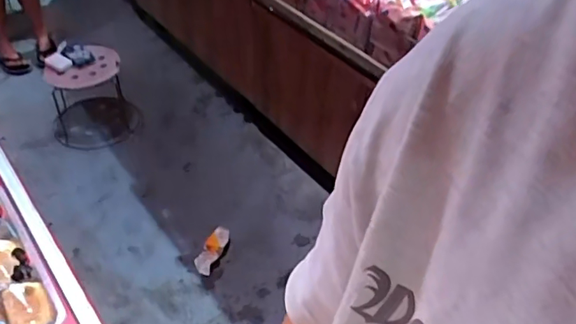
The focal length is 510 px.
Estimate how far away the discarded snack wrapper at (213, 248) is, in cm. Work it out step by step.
Edge pixels: (225, 227), (199, 273)
Physical size ≈ 17.9 cm
Size in the image = √((225 - 199)² + (273 - 227)²) = 53 px
Distance = focal length × physical size / size in the image = 510 × 17.9 / 53 = 172.2 cm
